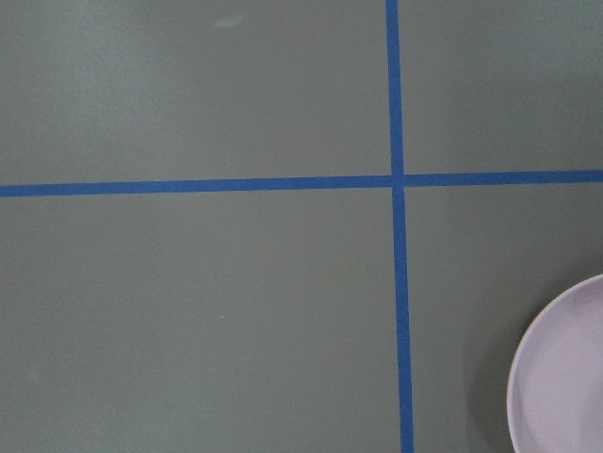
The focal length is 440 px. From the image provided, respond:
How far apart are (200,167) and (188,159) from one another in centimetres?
1.2

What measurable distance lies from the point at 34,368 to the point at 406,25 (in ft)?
1.39

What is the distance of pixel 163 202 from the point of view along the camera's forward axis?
0.37 metres

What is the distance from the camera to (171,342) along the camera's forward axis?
36.0 centimetres

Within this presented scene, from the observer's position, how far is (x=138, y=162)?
1.221 feet

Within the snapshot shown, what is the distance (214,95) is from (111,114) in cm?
9.1

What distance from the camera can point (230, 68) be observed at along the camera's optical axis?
0.37 m

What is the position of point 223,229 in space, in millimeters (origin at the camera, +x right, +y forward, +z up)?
(-65, 364, -1)

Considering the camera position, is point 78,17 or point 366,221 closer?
point 366,221

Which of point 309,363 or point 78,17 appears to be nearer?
point 309,363

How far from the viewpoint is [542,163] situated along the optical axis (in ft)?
1.16

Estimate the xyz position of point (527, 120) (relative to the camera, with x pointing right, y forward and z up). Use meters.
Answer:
(0.184, 0.356, 0.088)

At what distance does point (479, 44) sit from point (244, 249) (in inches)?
10.19

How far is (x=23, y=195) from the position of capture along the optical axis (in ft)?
1.23

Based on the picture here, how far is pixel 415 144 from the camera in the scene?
0.36 meters

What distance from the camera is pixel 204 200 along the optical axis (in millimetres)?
367

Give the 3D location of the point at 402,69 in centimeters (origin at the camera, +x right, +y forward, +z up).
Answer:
(8.5, 36.6, 13.3)

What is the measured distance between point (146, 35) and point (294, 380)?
319 millimetres

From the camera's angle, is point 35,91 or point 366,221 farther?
point 35,91

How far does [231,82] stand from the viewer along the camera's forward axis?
1.223 feet

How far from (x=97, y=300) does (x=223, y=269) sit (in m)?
0.11
